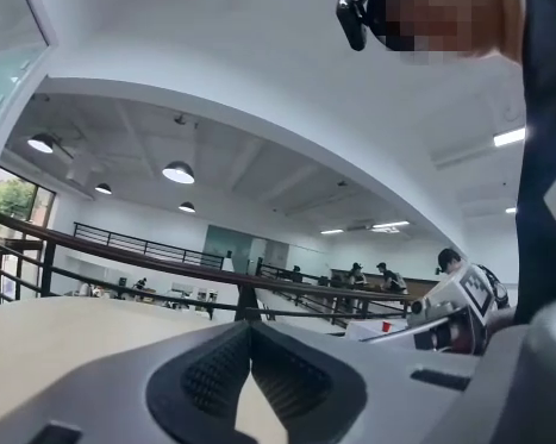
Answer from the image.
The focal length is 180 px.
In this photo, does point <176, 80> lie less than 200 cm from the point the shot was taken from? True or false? True
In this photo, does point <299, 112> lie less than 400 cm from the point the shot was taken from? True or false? True
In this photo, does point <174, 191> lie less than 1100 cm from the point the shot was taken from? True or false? True
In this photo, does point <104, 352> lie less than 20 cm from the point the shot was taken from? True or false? False
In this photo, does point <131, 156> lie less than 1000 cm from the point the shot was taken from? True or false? True
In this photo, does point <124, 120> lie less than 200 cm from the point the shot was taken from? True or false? False
